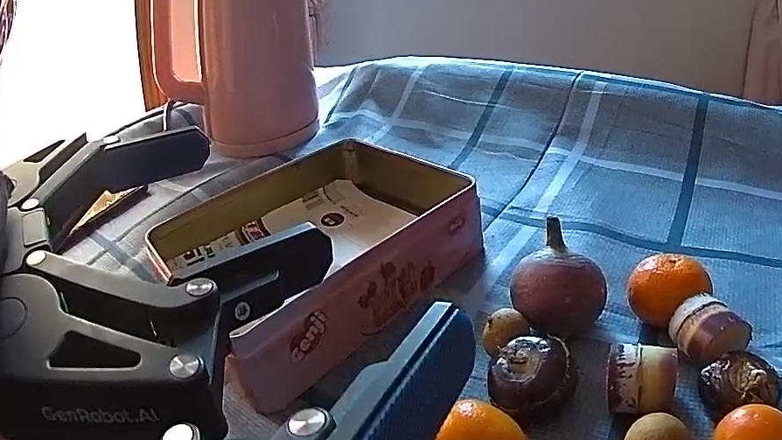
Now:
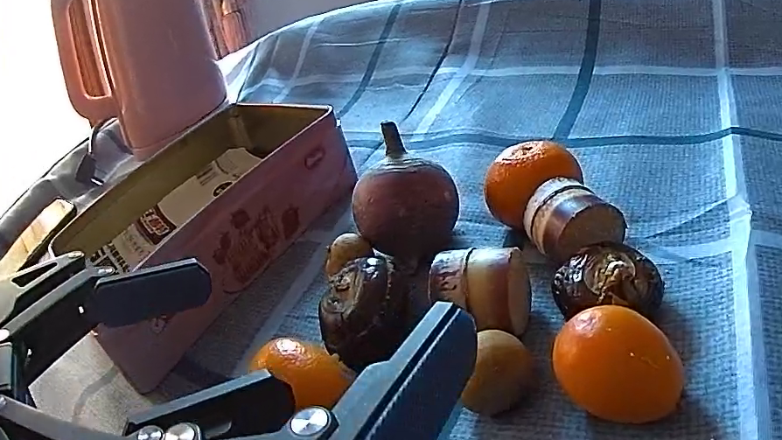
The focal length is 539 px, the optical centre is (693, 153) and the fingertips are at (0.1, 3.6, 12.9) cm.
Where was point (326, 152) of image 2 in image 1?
[466, 220]
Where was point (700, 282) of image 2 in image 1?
out of view
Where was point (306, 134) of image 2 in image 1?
[452, 202]
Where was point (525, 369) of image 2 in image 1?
out of view
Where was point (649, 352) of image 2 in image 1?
out of view
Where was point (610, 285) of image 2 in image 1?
[751, 387]
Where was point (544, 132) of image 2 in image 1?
[659, 235]
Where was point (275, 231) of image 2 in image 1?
[414, 284]
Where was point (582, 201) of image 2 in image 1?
[725, 317]
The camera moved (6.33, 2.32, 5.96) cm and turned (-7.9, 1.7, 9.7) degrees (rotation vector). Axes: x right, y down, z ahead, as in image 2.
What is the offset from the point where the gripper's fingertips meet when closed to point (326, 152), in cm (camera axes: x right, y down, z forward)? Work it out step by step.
Same point in image 1: (466, 220)
Lens distortion: too large to triangulate
Depth ≈ 25.6 cm
Right of the camera ≈ -21.0 cm
Down from the camera ≈ -0.1 cm
From the fingertips = (right, down, depth) - fingertips = (-21.0, -0.1, 25.6) - (0.1, 3.6, 12.9) = (-21.1, -3.7, 12.7) cm
Between the fingers? no
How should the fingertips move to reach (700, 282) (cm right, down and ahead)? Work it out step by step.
Same point in image 1: out of view, so can't triangulate
Depth ≈ 20.8 cm
Right of the camera = (x - centre x) * depth / focal length = (700 - 693) * 20.8 / 539 = 0.3 cm
Down from the camera = (y - centre y) * depth / focal length = (282 - 153) * 20.8 / 539 = 5.0 cm
From the fingertips = (right, down, depth) - fingertips = (0.3, 5.0, 20.8) - (0.1, 3.6, 12.9) = (0.2, 1.4, 7.9) cm
Between the fingers? no
